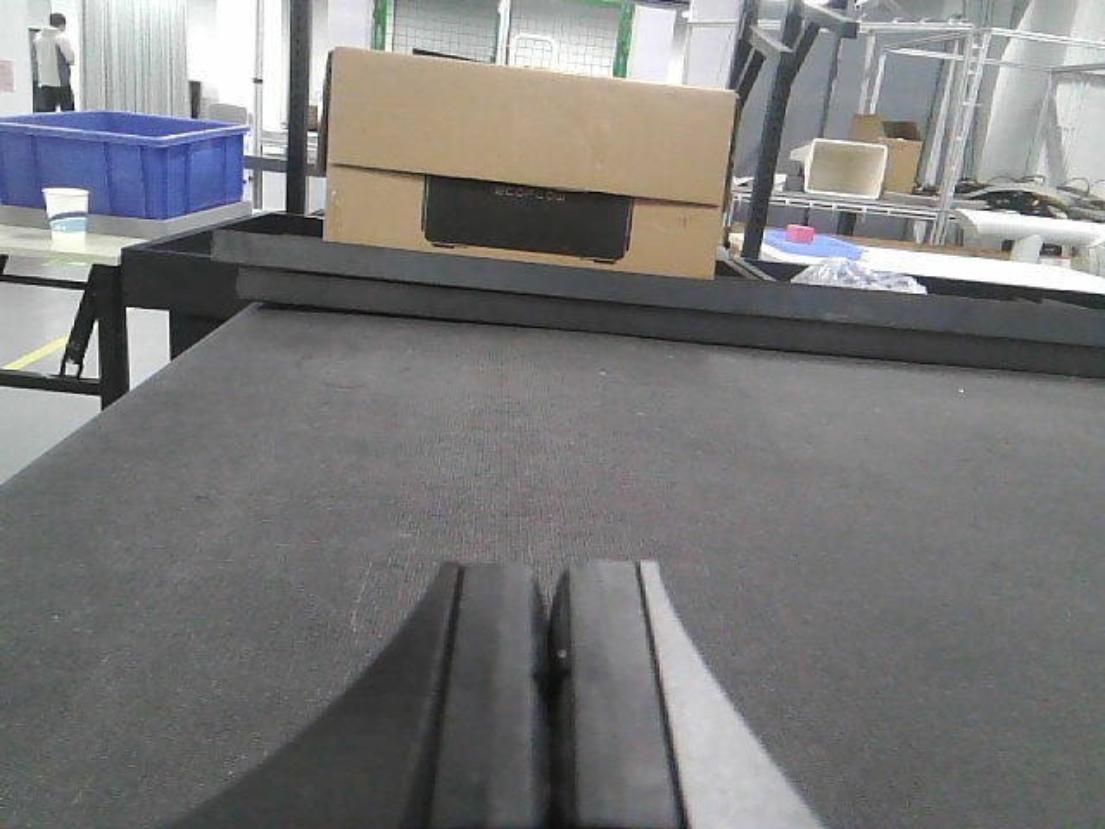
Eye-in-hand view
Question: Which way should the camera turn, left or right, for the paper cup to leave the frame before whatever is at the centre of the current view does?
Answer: right

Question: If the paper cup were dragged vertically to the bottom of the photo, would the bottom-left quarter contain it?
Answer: yes

